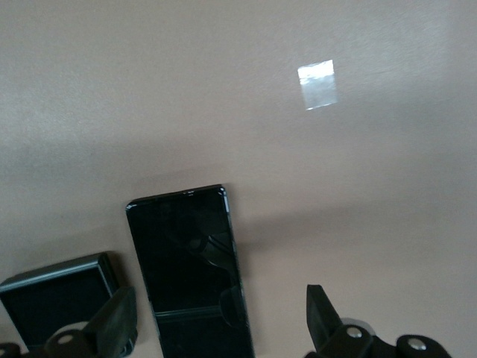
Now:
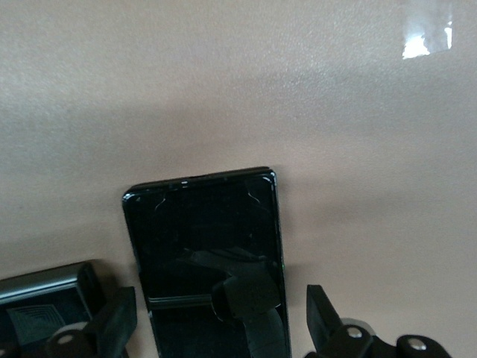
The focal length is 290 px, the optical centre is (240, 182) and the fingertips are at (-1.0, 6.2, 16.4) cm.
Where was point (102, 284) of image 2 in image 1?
[114, 270]
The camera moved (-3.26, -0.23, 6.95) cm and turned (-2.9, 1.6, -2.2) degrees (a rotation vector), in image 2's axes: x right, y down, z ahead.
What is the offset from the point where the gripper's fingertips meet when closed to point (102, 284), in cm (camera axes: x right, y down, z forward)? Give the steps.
Same point in image 1: (114, 270)
Lens distortion: small
With the camera's turn undone = (114, 270) rotated by (2.9, -1.6, 2.2) degrees = (103, 250)
Shift in y = 250 − 284 = -34 px
Pixels from centre = 250 − 182 = 68 px
Depth = (focal length × move down − pixels from centre × move ahead) ÷ shift = (290 × (-0.23) − 68 × 6.95) ÷ (-34) = (-66.7 − 472.6) ÷ (-34) = -539.3 ÷ (-34) = 15.9 cm
Right of the camera ≈ -7.7 cm
Down from the camera ≈ 5.7 cm
Offset = (right, down, depth) − fingertips = (-7.7, 5.7, 15.9) − (-1.0, 6.2, 16.4) = (-6.7, -0.5, -0.5) cm
If I closed now, would that point be between the fingertips? no
